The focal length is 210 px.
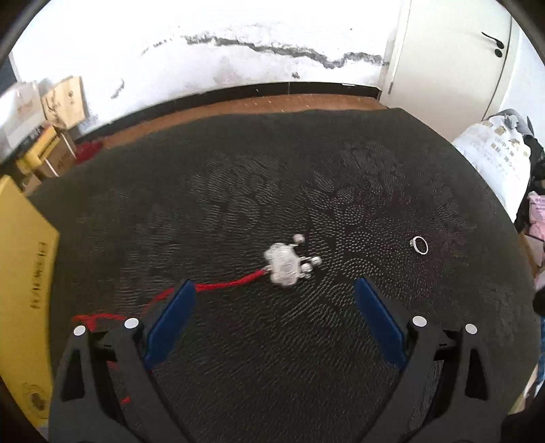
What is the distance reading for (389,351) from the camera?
0.208ft

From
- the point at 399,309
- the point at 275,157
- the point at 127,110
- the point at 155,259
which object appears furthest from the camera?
the point at 127,110

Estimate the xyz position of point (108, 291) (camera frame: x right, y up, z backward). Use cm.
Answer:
(-13.7, -5.9, -12.7)

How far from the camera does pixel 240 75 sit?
43.39 inches

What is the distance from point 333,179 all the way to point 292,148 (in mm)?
61

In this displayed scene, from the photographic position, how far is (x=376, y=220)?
0.17 m

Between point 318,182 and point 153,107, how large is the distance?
1.41 metres

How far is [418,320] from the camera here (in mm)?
63

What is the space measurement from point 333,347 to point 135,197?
223 millimetres

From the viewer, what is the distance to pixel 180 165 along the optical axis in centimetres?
20.8

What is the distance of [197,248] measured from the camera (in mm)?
154

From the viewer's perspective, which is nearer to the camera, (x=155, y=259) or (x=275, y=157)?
(x=155, y=259)

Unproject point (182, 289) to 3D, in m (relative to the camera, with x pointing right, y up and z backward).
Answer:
(-0.046, -0.035, -0.095)

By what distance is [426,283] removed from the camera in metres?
0.14

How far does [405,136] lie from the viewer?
0.874 ft

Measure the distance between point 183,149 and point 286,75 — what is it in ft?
4.34

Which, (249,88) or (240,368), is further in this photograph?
(249,88)

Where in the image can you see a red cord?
(232, 282)
